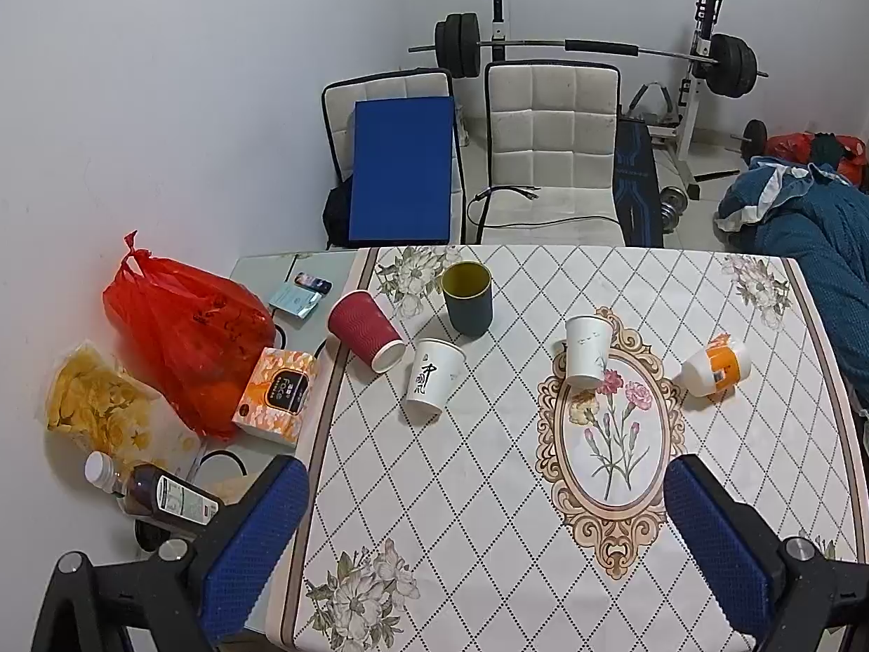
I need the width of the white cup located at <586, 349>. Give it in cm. 6.0
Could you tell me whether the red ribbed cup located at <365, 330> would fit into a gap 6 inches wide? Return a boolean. true
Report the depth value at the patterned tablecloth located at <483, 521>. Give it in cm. 50.4
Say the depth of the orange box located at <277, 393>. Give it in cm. 56.7
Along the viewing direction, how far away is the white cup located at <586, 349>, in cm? 57.4
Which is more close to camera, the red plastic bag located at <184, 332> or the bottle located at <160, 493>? bottle
